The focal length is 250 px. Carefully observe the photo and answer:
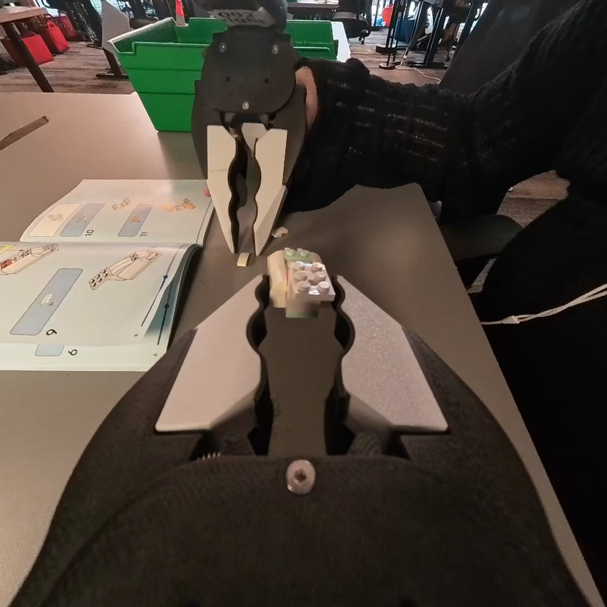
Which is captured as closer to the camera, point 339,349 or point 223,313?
point 223,313

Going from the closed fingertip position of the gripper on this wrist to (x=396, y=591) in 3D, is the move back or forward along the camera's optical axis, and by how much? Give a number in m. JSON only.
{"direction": "back", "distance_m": 0.114}

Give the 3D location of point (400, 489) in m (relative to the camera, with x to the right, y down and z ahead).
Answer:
(0.019, 0.035, 0.049)

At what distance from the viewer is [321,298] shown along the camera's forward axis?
11.6 centimetres

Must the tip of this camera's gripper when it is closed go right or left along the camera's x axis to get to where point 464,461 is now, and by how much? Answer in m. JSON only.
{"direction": "right", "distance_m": 0.035}

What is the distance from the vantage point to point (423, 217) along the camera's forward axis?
280 mm

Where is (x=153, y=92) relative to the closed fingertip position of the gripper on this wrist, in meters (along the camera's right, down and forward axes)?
(-0.212, -0.282, 0.207)

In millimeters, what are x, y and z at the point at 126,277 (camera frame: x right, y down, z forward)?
(-130, -19, 187)

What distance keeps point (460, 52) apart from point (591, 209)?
90.3cm

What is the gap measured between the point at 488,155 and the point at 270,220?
259 mm

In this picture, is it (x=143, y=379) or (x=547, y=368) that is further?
(x=547, y=368)

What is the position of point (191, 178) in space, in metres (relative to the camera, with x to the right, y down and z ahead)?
(-0.142, -0.158, 0.322)

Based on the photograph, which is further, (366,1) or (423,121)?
(366,1)

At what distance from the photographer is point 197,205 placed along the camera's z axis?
0.282 metres

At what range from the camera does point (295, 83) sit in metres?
0.192

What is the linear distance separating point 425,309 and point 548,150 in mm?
220

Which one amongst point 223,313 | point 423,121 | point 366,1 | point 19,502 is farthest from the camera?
point 366,1

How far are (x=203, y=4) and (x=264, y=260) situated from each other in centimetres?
16.3

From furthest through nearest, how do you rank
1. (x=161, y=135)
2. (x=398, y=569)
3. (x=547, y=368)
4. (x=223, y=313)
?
(x=161, y=135) > (x=547, y=368) > (x=223, y=313) > (x=398, y=569)

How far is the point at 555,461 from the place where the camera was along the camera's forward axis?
0.162 meters

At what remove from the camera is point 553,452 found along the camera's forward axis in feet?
0.536

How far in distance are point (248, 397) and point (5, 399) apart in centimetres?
19.7

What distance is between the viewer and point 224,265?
23.2 cm

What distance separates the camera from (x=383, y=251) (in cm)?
24.5

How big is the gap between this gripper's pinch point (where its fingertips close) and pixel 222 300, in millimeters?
88

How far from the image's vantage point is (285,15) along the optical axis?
19.0 centimetres

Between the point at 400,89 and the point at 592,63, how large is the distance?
154 millimetres
